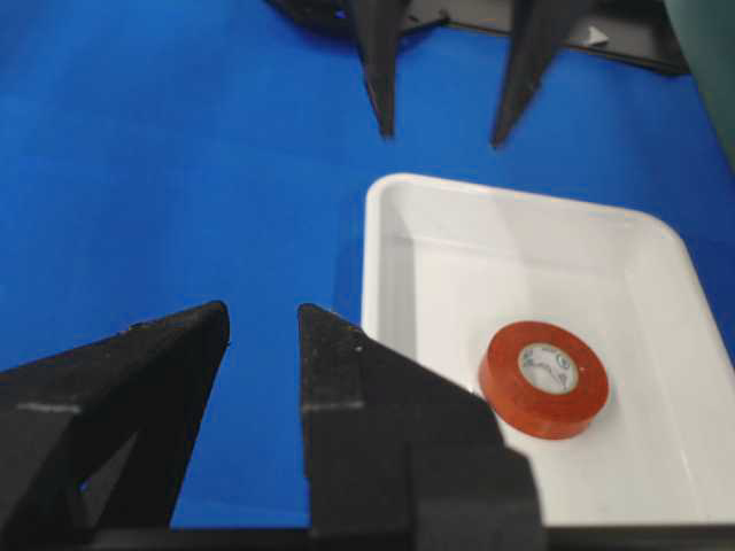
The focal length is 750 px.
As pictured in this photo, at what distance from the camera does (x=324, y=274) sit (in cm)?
47.1

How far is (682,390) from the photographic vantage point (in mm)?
441

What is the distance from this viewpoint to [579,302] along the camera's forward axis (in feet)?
1.61

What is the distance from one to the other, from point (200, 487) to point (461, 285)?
212 millimetres

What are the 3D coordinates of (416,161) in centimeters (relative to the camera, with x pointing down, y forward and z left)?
(-9.5, 56.5, -4.1)

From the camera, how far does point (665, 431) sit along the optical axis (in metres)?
0.43

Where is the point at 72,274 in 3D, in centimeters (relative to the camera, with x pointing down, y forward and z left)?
(-0.7, 43.7, 17.0)

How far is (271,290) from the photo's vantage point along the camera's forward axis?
454 mm

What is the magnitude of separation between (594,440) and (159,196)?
1.022ft

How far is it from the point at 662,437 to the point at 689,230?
0.21m

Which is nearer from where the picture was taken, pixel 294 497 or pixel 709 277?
pixel 294 497

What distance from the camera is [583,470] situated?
1.319 ft

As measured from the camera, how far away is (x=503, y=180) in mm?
567

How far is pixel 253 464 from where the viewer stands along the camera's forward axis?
372 mm

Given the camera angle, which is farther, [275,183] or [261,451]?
[275,183]

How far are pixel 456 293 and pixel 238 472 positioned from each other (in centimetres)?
18.5

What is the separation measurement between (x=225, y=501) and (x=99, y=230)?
0.662ft

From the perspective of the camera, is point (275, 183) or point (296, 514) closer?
point (296, 514)

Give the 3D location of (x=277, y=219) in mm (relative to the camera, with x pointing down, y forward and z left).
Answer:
(-44, 497, 57)

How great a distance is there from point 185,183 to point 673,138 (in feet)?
1.39

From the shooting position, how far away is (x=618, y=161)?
0.61 meters
